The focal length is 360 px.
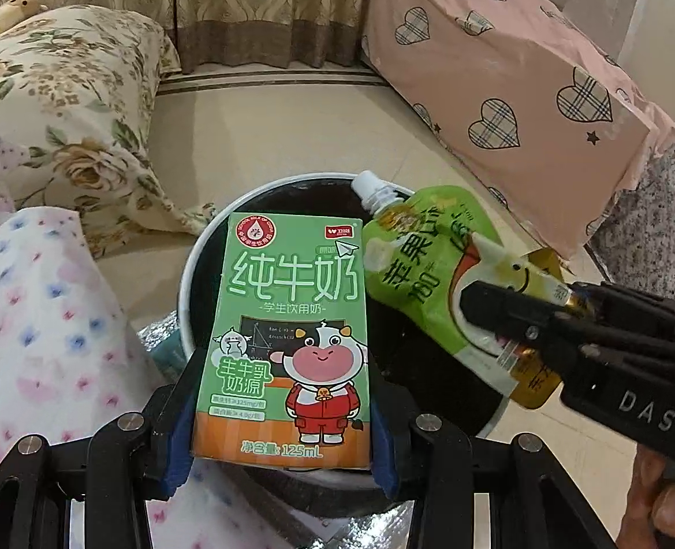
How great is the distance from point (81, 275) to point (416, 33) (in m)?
1.535

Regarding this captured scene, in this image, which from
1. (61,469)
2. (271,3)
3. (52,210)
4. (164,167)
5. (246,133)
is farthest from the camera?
(271,3)

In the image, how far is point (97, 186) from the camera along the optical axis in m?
0.540

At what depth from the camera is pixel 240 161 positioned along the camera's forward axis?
1.046 metres

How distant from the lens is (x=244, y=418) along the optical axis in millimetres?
85

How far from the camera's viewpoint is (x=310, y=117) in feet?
4.215

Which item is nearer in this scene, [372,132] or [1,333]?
[1,333]

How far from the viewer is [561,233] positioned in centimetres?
104.2

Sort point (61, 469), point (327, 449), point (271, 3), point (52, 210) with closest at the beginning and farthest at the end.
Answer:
point (61, 469) < point (327, 449) < point (52, 210) < point (271, 3)

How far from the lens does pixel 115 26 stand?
2.413 feet

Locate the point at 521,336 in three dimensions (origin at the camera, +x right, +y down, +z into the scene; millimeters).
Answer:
(73, 24, 125)

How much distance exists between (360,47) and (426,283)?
6.270 ft

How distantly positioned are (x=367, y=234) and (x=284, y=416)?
117 millimetres

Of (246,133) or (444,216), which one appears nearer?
(444,216)

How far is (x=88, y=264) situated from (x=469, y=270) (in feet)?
0.866

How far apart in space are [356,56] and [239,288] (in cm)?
198.6

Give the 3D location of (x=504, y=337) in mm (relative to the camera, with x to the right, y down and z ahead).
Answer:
(69, 25, 134)

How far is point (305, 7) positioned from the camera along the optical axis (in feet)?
4.514

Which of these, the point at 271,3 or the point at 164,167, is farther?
the point at 271,3

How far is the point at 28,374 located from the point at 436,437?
0.709 feet

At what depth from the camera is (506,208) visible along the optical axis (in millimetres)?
1185

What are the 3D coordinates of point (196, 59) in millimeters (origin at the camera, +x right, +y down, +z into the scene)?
(-639, -1040, 1394)

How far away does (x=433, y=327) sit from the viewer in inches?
6.24
